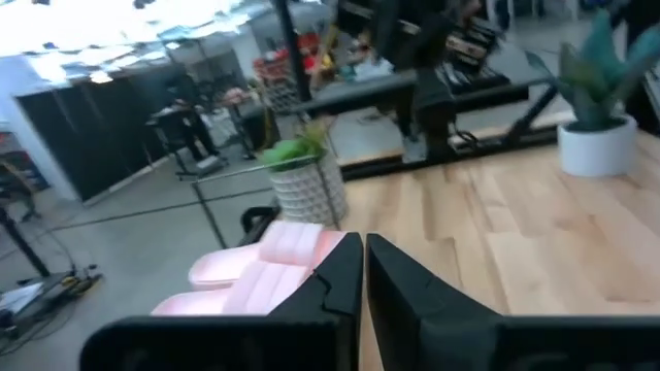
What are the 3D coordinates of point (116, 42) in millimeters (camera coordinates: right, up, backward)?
(-2692, 1813, -4098)

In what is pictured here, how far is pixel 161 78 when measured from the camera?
4.389 m

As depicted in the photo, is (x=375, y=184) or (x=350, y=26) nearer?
(x=350, y=26)

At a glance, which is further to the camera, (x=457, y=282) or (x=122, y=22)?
(x=122, y=22)

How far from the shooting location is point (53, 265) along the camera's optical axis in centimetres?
292.0

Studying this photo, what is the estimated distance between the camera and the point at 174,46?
4262 millimetres

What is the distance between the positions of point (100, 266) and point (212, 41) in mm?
2997

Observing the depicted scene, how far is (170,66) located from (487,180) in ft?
15.642

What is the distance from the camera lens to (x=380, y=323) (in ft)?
0.274

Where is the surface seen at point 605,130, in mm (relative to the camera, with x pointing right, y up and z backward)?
(412, 88, -499)

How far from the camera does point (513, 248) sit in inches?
16.88

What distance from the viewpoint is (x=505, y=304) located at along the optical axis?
0.360m

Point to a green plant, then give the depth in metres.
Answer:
(307,186), 0.610 metres

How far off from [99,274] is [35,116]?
2.509 meters

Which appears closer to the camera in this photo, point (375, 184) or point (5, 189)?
point (375, 184)

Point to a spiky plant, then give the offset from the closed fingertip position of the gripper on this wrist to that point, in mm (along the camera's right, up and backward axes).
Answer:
(597, 143), offset (391, 87, -391)

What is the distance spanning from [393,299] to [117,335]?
0.052 m

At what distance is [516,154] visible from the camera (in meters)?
0.646

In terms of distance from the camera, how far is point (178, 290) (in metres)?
2.139
